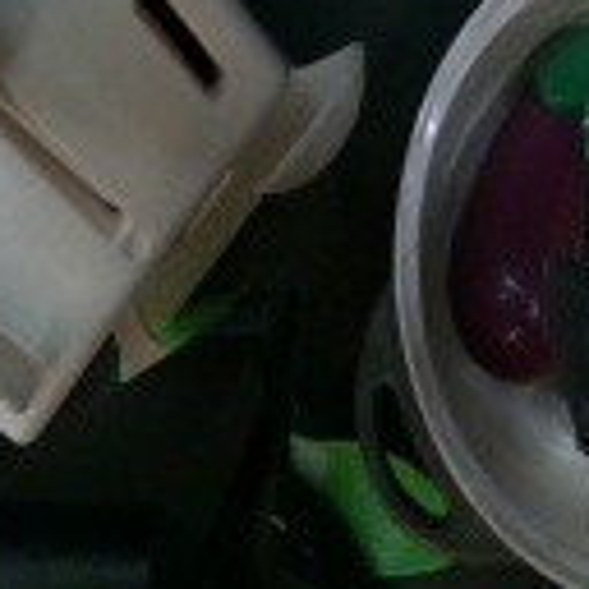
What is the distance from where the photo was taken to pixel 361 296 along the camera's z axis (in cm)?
19.4

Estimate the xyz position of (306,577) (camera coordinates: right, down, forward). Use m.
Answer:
(0.004, 0.055, 0.196)

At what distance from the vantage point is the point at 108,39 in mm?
115

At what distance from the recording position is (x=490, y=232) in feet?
0.536

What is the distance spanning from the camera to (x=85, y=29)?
0.114 metres

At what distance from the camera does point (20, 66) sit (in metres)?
0.115

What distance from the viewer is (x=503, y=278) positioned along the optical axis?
0.529ft

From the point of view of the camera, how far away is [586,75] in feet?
0.531

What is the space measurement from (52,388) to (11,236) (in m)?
0.020

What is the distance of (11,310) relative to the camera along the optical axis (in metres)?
0.125

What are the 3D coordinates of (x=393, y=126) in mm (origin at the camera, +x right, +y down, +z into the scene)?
(27, -34, 191)

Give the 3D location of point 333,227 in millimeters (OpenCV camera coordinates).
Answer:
(11, -14, 195)

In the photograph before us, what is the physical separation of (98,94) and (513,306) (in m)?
0.095

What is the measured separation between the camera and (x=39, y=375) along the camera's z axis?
4.98 inches
